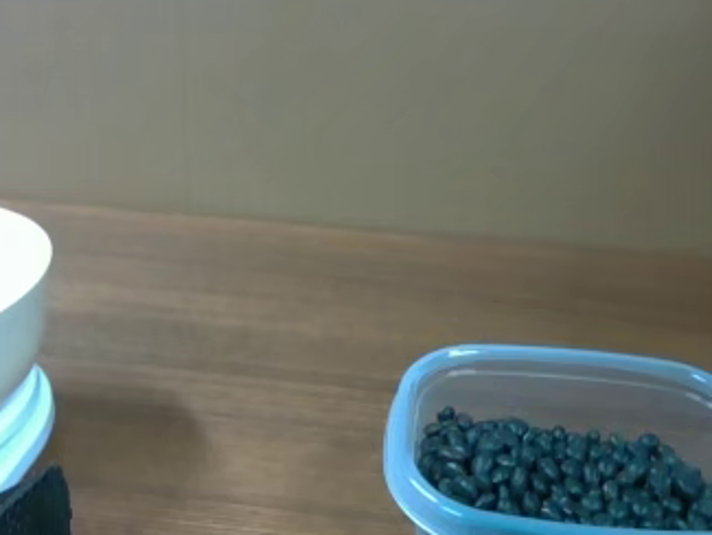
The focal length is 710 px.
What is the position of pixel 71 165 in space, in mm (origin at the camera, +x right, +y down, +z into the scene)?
(-251, -91, 650)

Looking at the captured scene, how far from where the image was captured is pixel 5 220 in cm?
37.6

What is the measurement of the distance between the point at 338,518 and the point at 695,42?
0.446 metres

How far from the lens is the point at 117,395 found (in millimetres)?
415

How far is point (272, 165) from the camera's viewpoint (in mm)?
624

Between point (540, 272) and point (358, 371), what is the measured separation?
0.664ft

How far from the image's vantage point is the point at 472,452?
303 millimetres

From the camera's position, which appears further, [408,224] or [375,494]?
[408,224]

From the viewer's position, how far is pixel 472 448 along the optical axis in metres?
0.305

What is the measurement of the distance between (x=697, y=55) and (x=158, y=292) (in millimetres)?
449

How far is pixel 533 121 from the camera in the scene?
0.577 m

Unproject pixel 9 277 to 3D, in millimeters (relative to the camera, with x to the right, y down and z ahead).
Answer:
(-172, 5, 370)

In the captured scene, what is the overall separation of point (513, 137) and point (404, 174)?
0.098 meters

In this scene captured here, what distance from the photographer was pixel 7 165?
25.91 inches

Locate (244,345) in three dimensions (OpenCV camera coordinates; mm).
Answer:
(-70, 50, 464)

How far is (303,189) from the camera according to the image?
2.070 feet

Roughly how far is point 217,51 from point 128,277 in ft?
0.647

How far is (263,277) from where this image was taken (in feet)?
1.793

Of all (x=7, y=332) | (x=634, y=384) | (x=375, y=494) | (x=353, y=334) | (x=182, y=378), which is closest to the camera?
(x=7, y=332)

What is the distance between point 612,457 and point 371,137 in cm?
37.2

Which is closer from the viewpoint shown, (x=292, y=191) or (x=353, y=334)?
(x=353, y=334)

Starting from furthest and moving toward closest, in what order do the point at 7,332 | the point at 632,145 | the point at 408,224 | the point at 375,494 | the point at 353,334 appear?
the point at 408,224 > the point at 632,145 > the point at 353,334 > the point at 375,494 > the point at 7,332

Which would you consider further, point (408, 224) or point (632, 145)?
point (408, 224)
